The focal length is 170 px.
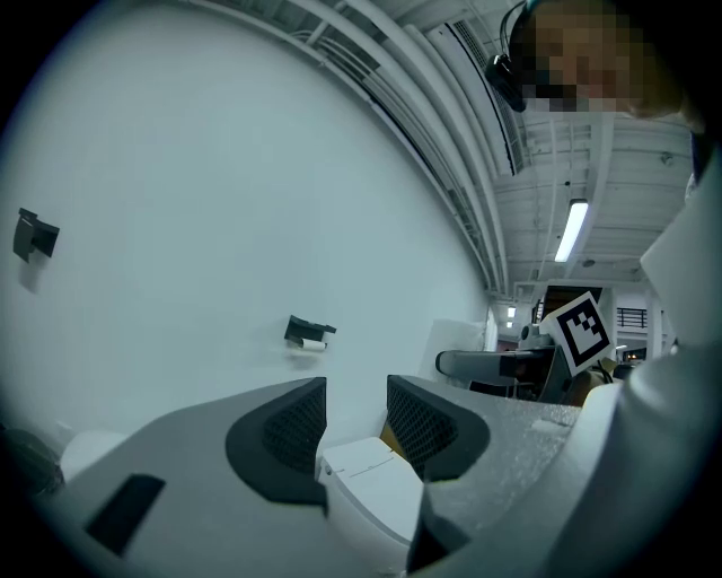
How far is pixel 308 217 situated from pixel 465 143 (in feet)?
4.81

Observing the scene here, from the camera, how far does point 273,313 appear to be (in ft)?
2.05

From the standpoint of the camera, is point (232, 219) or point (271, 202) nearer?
point (232, 219)

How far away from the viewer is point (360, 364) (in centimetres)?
93.8

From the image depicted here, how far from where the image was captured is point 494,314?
5.24 metres

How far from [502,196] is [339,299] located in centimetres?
246.9

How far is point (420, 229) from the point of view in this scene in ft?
4.52

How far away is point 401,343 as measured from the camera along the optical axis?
1203 millimetres

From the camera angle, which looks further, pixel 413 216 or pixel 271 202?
pixel 413 216

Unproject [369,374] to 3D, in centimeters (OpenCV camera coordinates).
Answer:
(5.2, 53.2, 98.9)

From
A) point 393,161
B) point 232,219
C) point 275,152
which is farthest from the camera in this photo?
point 393,161

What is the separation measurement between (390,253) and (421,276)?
0.44m

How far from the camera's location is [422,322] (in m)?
1.42

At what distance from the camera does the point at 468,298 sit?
8.221 feet

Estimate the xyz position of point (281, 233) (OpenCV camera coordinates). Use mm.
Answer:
(-323, -225, 636)

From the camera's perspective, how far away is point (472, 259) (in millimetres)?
2698

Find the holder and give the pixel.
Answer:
(308, 331)

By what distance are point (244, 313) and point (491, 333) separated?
6.82 m
